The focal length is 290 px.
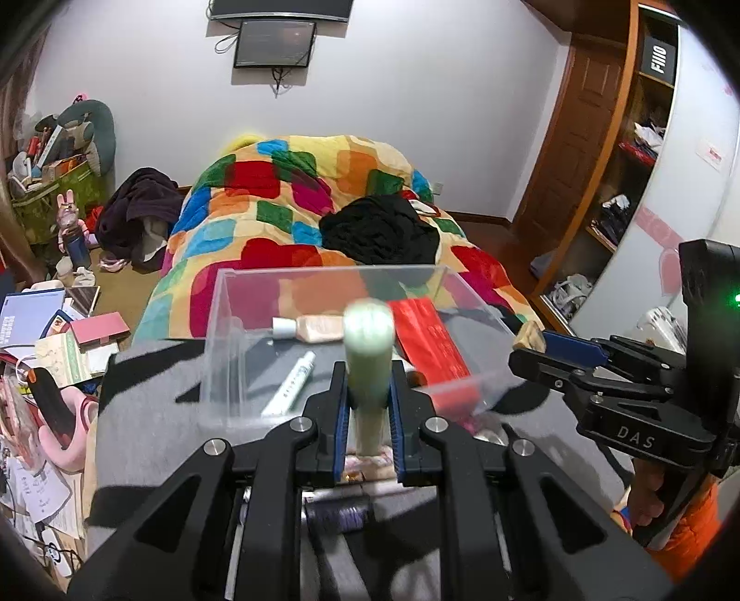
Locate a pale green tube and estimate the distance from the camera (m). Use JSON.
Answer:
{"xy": [367, 337], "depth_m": 0.084}

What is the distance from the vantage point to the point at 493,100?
1.52 m

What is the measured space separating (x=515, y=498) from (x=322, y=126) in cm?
176.3

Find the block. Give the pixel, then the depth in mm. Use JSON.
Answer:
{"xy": [527, 337], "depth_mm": 163}

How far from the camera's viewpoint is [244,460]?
65 mm

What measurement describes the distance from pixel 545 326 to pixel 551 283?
0.25 m

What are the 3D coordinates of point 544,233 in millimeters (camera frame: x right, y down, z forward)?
(1407, -526, 1946)

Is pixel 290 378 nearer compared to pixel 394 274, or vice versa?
pixel 290 378

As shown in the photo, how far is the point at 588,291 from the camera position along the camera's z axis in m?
1.30

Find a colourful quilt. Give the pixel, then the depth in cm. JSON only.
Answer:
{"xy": [287, 194], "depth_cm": 71.0}

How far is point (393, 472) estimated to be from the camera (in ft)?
0.59

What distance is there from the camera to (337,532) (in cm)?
14.5

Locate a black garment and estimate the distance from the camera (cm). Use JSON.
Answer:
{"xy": [379, 230], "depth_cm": 70.5}

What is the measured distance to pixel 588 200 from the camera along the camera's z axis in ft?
3.35

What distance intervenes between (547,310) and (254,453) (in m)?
1.69

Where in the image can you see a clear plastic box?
[222, 323]

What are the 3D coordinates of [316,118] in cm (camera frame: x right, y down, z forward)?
(-30.9, -103.4, 138.2)

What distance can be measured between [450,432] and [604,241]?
157.7 cm

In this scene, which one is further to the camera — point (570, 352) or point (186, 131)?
point (186, 131)

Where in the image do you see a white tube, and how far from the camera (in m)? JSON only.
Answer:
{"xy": [291, 381], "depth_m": 0.230}

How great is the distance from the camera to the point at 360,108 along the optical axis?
140.8cm

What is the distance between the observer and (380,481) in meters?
0.18
